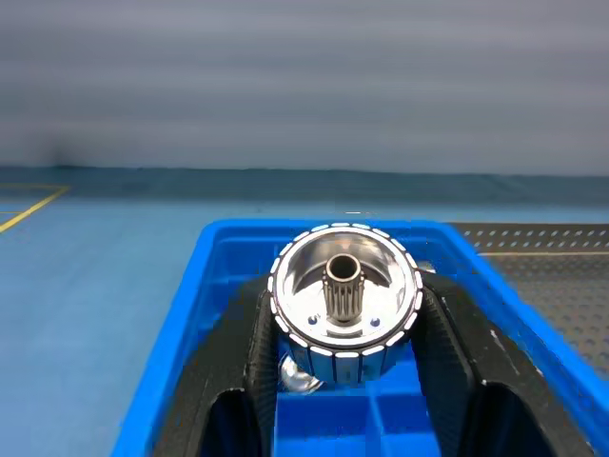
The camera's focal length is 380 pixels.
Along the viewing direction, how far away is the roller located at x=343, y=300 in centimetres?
7.7 cm.
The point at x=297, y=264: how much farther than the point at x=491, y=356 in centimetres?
2.5 cm.
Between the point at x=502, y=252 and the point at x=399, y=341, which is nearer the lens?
The point at x=399, y=341.
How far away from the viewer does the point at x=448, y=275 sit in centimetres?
31.1 cm.
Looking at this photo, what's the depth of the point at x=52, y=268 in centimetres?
38.5 cm.
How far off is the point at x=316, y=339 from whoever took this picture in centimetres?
7.5 cm.
